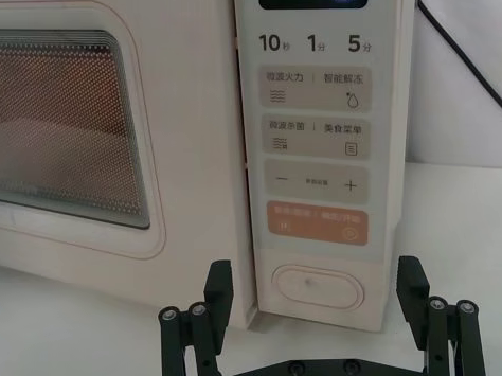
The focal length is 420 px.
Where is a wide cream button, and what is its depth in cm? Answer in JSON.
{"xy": [322, 292], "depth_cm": 25.5}
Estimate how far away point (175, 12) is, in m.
0.217
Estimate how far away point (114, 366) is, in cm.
25.6
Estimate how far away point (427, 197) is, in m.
0.440
